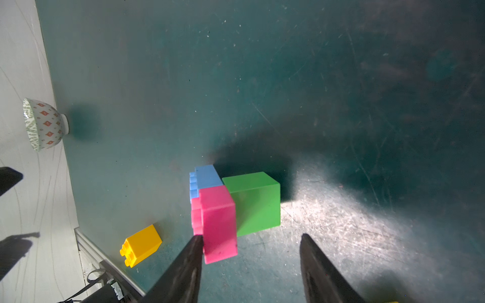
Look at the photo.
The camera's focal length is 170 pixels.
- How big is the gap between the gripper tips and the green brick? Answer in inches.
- 1.4 inches
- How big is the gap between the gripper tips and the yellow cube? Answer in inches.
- 9.4 inches
